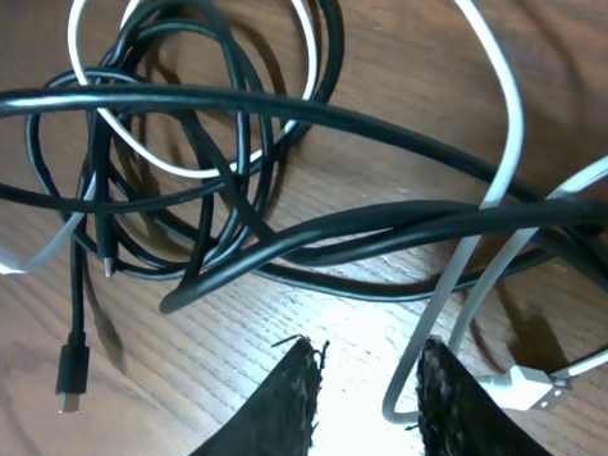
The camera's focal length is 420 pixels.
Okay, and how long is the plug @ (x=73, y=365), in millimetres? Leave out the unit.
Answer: 35
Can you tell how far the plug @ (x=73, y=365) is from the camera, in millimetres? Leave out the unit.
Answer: 180
